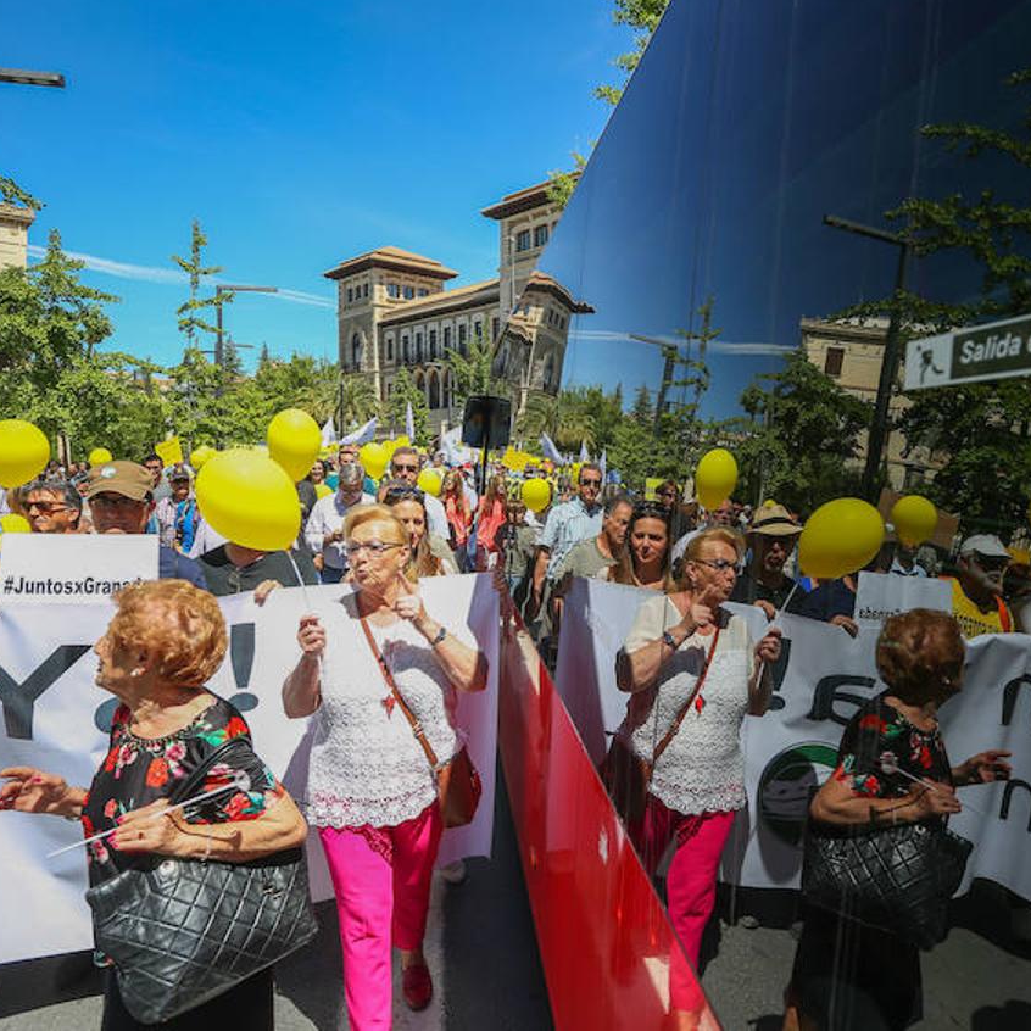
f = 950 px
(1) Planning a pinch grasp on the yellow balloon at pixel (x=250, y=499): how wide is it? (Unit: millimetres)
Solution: 229 millimetres
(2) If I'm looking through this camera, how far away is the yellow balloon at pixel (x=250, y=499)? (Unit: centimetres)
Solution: 238 centimetres
